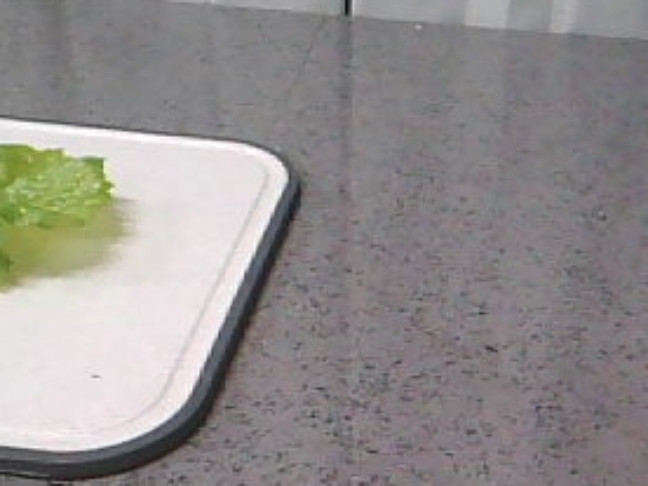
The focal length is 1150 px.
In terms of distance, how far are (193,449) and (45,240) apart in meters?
0.150

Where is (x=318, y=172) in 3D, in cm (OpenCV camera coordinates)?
(-0.3, -3.5, 58.1)

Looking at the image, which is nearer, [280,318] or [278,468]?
[278,468]

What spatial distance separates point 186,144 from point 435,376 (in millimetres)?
213

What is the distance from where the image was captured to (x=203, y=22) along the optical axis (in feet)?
2.474

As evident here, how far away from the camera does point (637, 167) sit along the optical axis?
59.1cm

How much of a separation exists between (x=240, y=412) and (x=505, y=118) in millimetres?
287

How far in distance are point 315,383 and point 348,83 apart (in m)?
0.283

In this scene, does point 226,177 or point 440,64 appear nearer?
point 226,177

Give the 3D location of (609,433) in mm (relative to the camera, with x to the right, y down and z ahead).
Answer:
(103, 69, 409)

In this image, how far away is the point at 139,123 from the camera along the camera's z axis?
2.051ft

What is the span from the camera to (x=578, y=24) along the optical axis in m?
0.744

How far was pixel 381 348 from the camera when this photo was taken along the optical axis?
0.452 m

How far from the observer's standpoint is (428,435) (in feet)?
1.337

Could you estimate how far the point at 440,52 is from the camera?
0.721m

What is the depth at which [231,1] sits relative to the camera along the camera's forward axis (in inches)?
30.81

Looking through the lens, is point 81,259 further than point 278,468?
Yes

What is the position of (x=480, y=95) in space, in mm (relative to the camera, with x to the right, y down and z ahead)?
(90, -85, 666)

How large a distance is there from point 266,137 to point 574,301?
205 millimetres

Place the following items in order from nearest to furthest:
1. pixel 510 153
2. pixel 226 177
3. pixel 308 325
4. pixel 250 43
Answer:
pixel 308 325
pixel 226 177
pixel 510 153
pixel 250 43

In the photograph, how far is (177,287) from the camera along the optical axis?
477mm

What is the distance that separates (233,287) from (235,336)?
0.103 ft

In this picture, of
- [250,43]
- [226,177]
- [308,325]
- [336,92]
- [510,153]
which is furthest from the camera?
[250,43]
